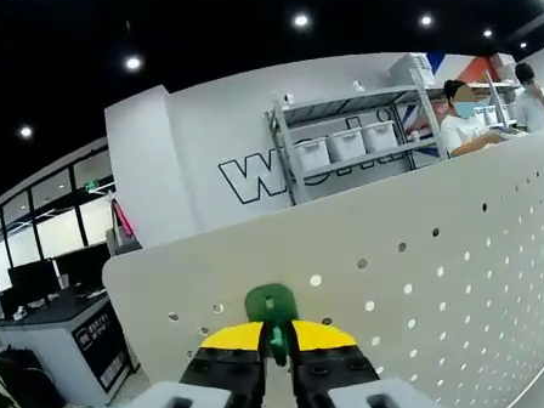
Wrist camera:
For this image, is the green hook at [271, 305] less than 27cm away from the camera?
yes
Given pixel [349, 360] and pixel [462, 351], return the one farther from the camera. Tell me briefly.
Pixel [462, 351] is deeper.
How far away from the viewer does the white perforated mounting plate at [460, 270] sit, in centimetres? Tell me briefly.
About 13cm from the camera.
